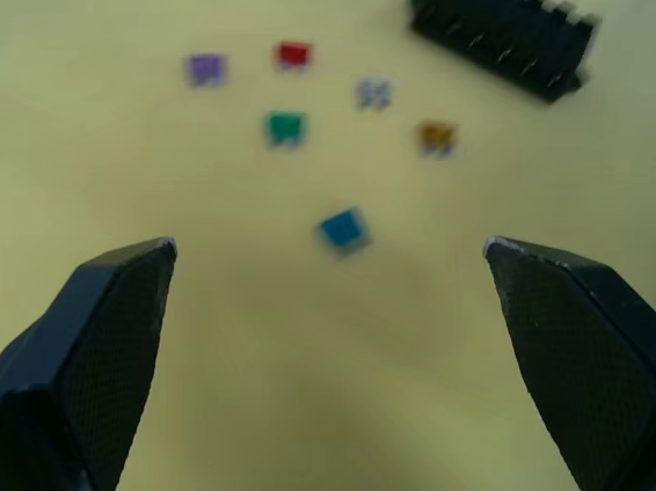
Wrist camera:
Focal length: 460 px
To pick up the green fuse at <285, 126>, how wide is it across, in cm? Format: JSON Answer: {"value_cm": 1.8}
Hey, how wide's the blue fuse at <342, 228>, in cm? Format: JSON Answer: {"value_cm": 1.7}
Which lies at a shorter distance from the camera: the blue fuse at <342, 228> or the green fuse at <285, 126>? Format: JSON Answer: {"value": "blue fuse"}
